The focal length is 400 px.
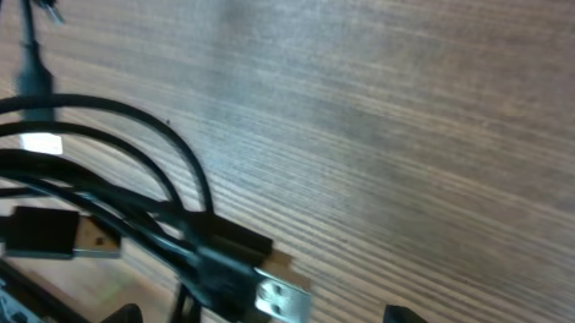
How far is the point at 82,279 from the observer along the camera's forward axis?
1.162 ft

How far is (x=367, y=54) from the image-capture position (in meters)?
0.159

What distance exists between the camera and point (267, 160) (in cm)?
20.1

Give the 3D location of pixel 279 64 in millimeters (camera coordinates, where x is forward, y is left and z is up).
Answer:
(179, 4, 43)

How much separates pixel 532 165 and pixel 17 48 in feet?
1.035

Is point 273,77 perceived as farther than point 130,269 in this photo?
No

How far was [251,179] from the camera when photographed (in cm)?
21.0

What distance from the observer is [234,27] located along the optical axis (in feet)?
0.601

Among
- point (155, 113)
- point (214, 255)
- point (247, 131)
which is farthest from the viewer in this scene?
point (155, 113)

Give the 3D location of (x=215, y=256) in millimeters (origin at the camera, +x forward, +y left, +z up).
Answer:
(110, 20, -27)

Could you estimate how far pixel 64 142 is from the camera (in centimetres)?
28.6

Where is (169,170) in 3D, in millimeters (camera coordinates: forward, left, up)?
(240, 72, -6)

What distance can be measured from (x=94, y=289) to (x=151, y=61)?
0.240m

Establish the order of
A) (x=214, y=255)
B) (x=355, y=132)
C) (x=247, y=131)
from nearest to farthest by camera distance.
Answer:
(x=214, y=255)
(x=355, y=132)
(x=247, y=131)

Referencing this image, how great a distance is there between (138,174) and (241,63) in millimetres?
115

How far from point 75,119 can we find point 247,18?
0.160 meters

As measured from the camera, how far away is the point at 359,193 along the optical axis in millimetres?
182

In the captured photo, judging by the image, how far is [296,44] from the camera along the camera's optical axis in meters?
0.171

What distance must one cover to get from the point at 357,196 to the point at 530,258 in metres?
0.071

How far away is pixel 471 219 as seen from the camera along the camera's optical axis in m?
0.161

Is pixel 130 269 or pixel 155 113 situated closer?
pixel 155 113

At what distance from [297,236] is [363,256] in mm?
36

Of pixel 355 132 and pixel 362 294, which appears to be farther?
pixel 362 294
